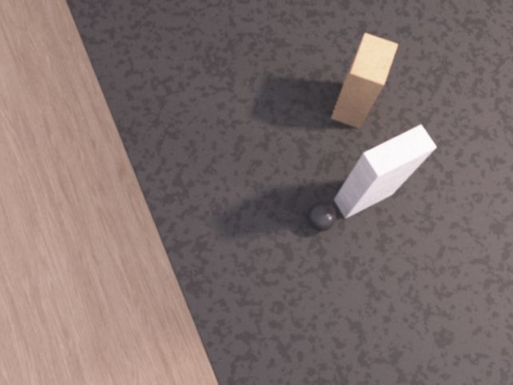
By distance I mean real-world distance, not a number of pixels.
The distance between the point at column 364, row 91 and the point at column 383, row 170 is 15.6 centimetres.
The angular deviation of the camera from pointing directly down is 19°.
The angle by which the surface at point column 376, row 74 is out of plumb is 90°.
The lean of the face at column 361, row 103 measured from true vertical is 0°.
